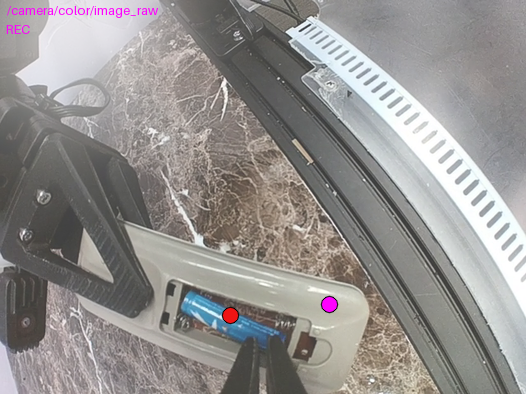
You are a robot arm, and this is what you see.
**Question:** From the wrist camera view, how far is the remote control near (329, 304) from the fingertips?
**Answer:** 2.9 centimetres.

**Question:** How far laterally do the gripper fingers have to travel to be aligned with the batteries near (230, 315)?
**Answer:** Left: 1.2 centimetres.

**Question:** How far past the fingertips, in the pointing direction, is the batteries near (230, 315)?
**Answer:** 0.8 centimetres.

